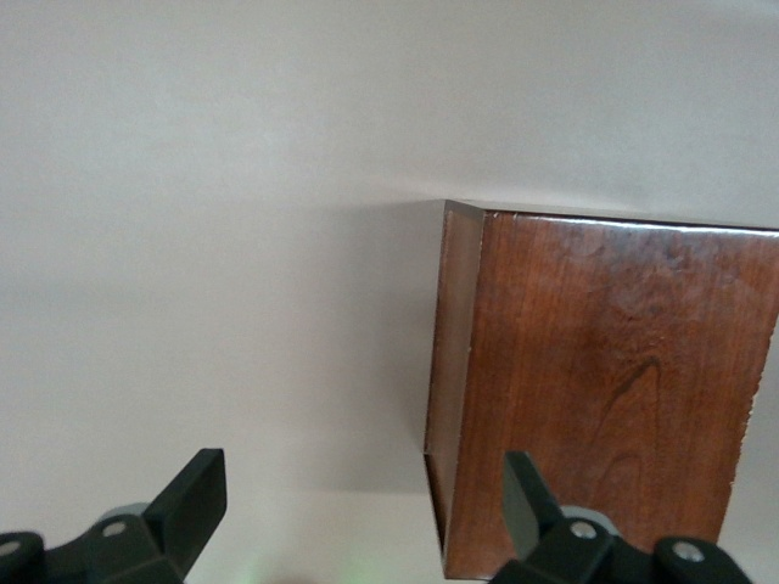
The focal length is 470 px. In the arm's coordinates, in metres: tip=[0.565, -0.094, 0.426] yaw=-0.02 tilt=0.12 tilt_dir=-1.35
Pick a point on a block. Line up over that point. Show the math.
Block: pixel (601, 341)
Going straight down, the gripper lands at: (374, 277)
Offset right in the image ≈ 0.190 m
Offset up in the image ≈ -0.024 m
Image right, in the arm's axes = (cos(yaw), sin(yaw)) = (cos(-0.02), sin(-0.02)) = (1.000, -0.020)
Image up, in the arm's axes = (-sin(yaw), cos(yaw)) = (0.020, 1.000)
Move = offset right × image right + offset up × image up = 0.190 × (1.000, -0.020) + (-0.024) × (0.020, 1.000) = (0.190, -0.028) m
New position = tip + move = (0.565, -0.094) + (0.190, -0.028) = (0.755, -0.122) m
Length of the move = √(0.190² + (-0.028)²) = 0.192 m
Lined up already (within 0.02 m)? 0.192 ≥ 0.02, so no
